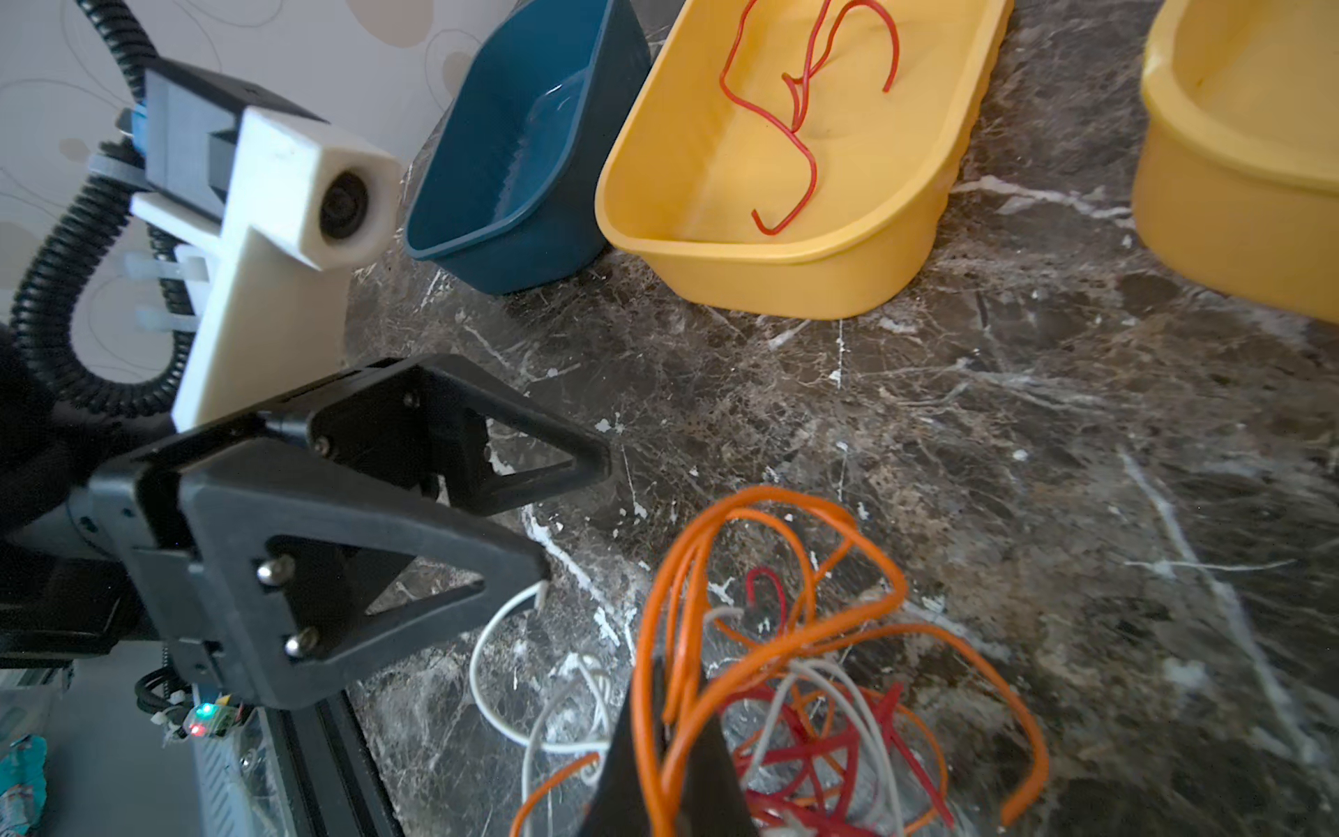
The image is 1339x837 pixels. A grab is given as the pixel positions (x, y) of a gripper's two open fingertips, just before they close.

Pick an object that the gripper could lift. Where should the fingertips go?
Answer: [[740, 467], [996, 625]]

